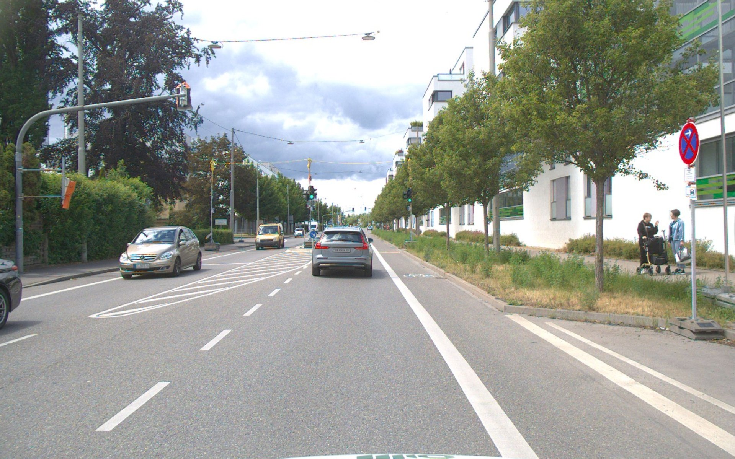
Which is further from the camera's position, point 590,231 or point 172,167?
point 172,167

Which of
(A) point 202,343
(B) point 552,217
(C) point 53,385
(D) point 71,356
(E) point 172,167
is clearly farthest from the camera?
(E) point 172,167

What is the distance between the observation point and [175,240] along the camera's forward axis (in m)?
21.1

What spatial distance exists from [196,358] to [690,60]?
934 centimetres

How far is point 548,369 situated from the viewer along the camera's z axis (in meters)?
6.89

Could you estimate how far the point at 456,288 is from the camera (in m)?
15.5

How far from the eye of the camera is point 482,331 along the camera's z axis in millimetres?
9184

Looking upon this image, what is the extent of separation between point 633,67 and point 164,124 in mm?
40286

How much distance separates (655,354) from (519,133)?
6138mm

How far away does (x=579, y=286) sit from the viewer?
41.0 ft

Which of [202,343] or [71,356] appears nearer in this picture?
[71,356]

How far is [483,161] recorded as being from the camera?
2189 cm

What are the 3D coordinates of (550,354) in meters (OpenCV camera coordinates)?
(2.17, 1.50, 7.58)

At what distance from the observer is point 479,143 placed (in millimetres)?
20532

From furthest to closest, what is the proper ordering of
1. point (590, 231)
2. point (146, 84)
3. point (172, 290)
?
point (146, 84) > point (590, 231) > point (172, 290)

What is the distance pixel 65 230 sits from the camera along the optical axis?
24141 millimetres

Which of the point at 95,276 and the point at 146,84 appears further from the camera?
the point at 146,84

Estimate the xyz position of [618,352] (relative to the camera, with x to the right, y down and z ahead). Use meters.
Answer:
(3.06, 1.50, 7.72)

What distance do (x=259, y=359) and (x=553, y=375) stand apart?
10.8ft

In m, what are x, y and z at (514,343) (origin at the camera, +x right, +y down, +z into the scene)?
(1.90, 1.51, 8.34)

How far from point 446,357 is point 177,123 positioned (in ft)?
156

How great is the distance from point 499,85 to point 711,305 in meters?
5.28

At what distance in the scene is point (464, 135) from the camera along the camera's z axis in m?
21.1
